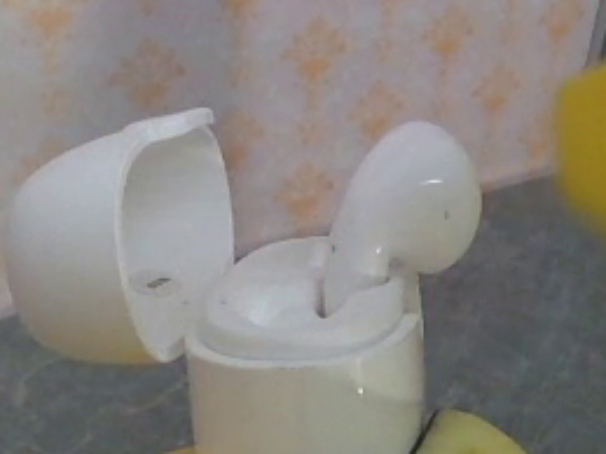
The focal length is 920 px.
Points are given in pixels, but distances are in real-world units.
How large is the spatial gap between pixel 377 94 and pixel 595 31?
0.869ft

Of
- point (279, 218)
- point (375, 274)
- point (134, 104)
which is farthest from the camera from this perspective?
point (279, 218)

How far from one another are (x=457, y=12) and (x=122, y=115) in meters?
0.314

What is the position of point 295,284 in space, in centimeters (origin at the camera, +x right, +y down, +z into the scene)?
(-0.1, 0.5, 9.1)

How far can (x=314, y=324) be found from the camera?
0.083m

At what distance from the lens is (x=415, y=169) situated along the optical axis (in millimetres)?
90

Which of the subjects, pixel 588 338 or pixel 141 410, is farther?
pixel 588 338

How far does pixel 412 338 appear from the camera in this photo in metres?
0.082

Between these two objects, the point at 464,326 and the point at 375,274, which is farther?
the point at 464,326

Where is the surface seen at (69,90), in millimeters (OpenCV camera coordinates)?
(-160, -94, 620)

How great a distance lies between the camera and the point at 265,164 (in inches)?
29.35

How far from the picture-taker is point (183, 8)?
64.0 centimetres

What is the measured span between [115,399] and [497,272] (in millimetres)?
334

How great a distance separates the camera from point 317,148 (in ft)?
2.517

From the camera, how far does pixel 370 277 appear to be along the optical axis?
0.087m

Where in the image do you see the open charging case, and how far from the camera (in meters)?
[300, 391], 0.077 meters

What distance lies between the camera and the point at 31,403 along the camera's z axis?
0.581 meters

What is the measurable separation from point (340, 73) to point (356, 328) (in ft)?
2.228
